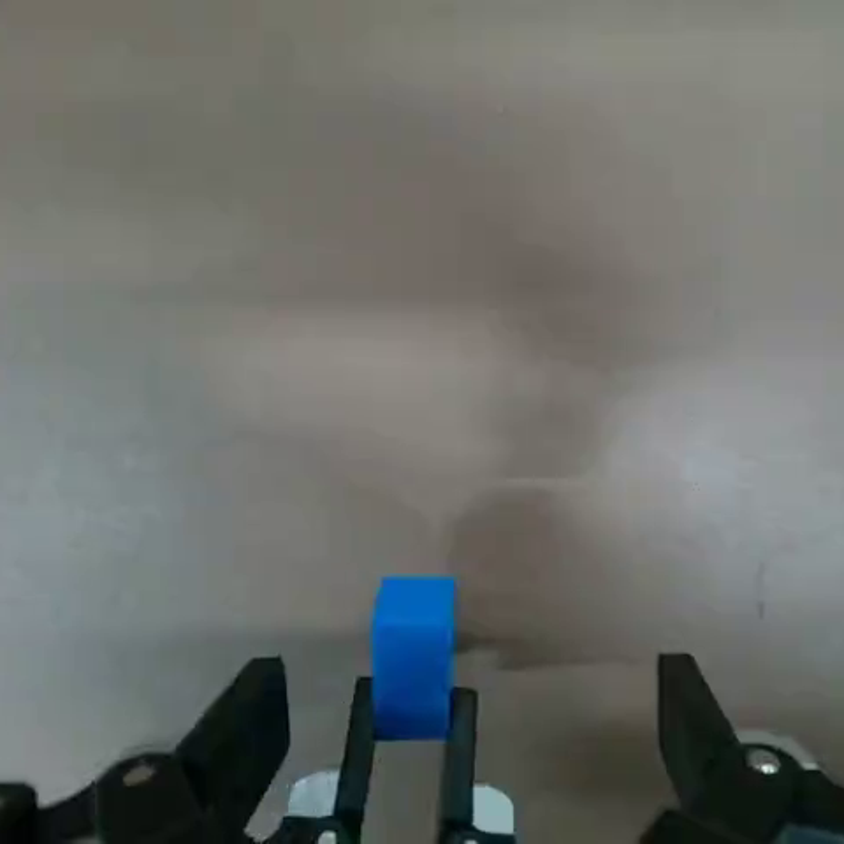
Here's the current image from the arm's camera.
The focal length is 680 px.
(1) If I'm the end effector, what's the offset to the small blue magnetic cube at <414, 616> from my fingertips in centimeters?
Solution: 1.2 centimeters left, then 1.7 centimeters up, then 1.4 centimeters back
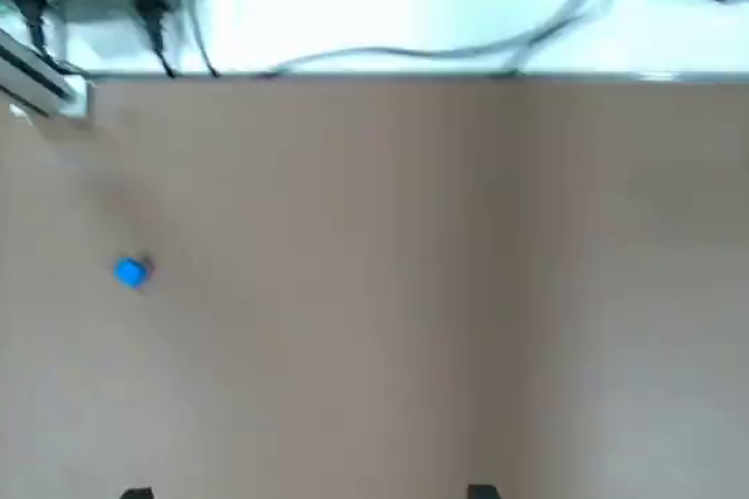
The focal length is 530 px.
(2) If I'm the end effector, what's the offset to the small blue magnetic cube at <131, 270> from my fingertips in centimeters?
Solution: 20.2 centimeters left, then 4.5 centimeters up, then 37.0 centimeters forward
